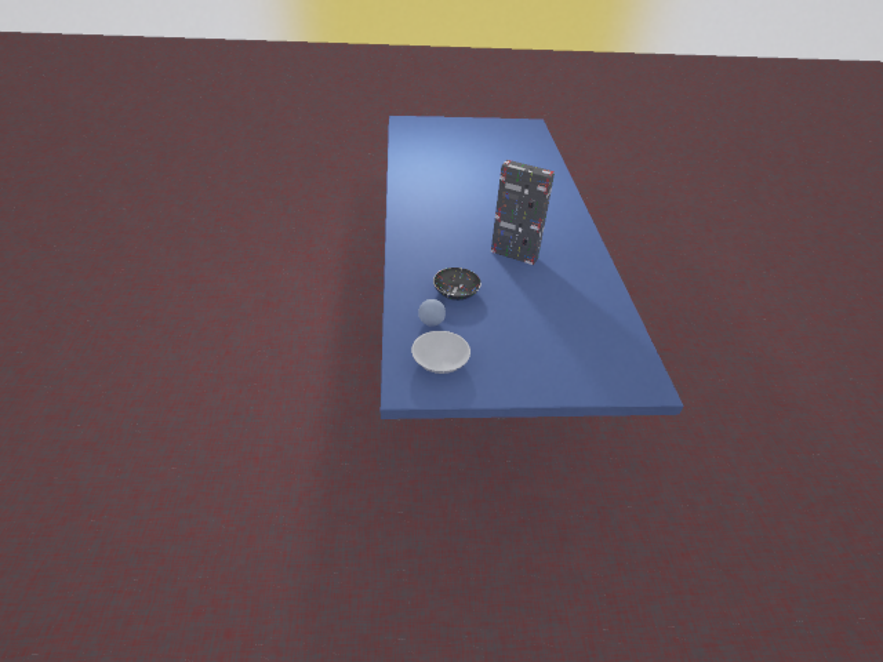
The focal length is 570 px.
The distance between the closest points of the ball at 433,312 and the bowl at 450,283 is 4.3 centimeters.
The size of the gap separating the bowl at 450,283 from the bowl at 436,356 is 12.2 centimeters.
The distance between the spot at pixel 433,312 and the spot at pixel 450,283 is 17.9 centimeters.
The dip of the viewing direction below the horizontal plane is 42 degrees.
